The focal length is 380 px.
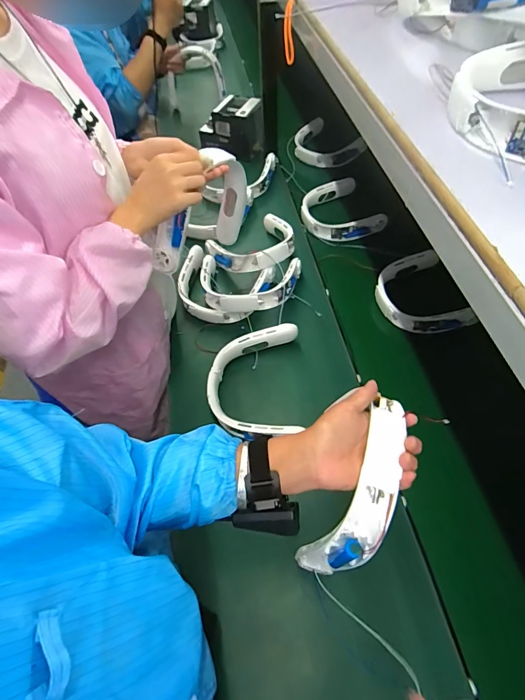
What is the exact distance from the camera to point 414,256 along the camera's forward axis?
3.029 ft

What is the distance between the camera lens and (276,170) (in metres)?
1.215

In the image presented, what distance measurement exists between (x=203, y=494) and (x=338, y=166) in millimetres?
1174

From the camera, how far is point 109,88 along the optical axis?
116.6cm

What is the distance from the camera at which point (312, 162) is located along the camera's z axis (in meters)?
1.240

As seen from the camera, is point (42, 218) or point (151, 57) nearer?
point (42, 218)

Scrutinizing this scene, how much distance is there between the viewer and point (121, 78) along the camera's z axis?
1.160 metres

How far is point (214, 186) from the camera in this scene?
1.132 metres

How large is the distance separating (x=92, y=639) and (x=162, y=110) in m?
1.723

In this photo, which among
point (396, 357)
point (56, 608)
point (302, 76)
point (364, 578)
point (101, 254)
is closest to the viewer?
point (56, 608)

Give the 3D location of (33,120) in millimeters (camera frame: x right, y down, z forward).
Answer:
(-259, -258, 432)

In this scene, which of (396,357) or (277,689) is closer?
(277,689)

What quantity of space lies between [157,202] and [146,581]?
46.5cm

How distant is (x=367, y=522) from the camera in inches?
15.94

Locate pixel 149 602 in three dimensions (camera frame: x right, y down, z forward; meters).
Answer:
(-0.081, 0.180, 0.274)

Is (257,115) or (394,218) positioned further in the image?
(257,115)

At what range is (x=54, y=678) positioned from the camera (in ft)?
0.621

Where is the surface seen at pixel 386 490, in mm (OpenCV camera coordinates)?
(127, 143, 392)

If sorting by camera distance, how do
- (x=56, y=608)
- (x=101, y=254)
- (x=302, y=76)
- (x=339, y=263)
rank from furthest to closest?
1. (x=302, y=76)
2. (x=339, y=263)
3. (x=101, y=254)
4. (x=56, y=608)

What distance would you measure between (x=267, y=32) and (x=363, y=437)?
1093 millimetres

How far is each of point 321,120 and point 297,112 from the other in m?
0.091

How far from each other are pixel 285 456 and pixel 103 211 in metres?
0.411

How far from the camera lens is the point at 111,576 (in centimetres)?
24.7
